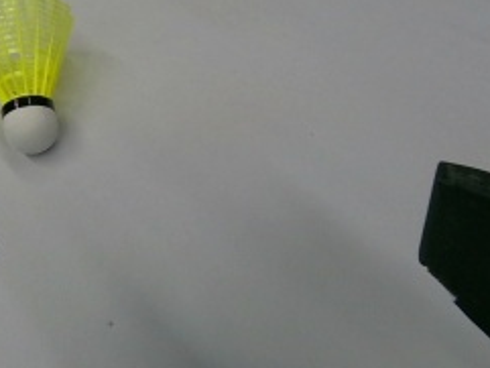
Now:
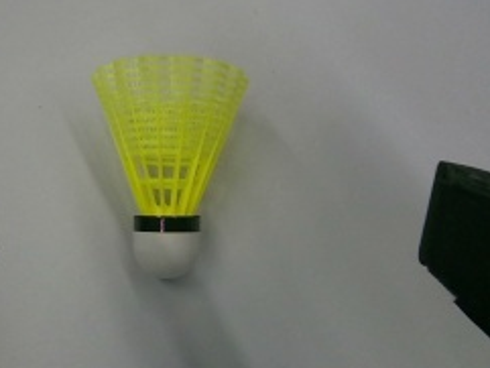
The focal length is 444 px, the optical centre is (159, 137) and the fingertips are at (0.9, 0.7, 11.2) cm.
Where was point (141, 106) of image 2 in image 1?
out of view
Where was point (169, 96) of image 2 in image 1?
[4, 12]
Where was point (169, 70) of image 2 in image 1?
out of view
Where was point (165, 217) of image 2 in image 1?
[19, 98]
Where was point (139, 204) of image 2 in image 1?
[0, 98]
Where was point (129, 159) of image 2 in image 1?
out of view
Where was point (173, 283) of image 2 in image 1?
[45, 160]
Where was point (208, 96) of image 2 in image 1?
[33, 8]
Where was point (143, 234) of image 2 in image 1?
[6, 117]
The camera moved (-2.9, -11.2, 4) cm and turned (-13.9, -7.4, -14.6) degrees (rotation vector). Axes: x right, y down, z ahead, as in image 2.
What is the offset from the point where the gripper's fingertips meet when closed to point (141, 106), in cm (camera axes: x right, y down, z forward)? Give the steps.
Same point in image 1: out of view, so can't triangulate
Depth by eye ≈ 16.5 cm
Right of the camera = (x - centre x) · depth / focal length = (141 - 159) · 16.5 / 444 = -0.7 cm
Down from the camera = (y - centre y) · depth / focal length = (106 - 137) · 16.5 / 444 = -1.2 cm
From the fingertips = (right, down, depth) - fingertips = (-0.7, -1.2, 16.5) - (0.9, 0.7, 11.2) = (-1.6, -1.9, 5.3) cm
If I closed now, would that point be between the fingertips? no
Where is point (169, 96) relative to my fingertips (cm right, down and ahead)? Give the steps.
Same point in image 1: (4, 12)
Lens distortion: small
Without the rotation = (4, 12) rotated by (13.9, 7.4, 14.6) degrees = (105, -140)
Disparity in y = -140 - 96 = -236 px
Pixels from centre = -140 - 137 = -277 px
Depth = (focal length · move down - pixels from centre · move ahead) / disparity = (444 · (-11.2) - (-277) · 4) / (-236) = (-4972.8 - (-1108)) / (-236) = -3864.8 / (-236) = 16.4 cm
Right of the camera = (x - centre x) · depth / focal length = (169 - 159) · 16.4 / 444 = 0.4 cm
Down from the camera = (y - centre y) · depth / focal length = (96 - 137) · 16.4 / 444 = -1.5 cm
From the fingertips = (right, down, depth) - fingertips = (0.4, -1.5, 16.4) - (0.9, 0.7, 11.2) = (-0.5, -2.2, 5.2) cm
If I closed now, would that point be between the fingertips? no
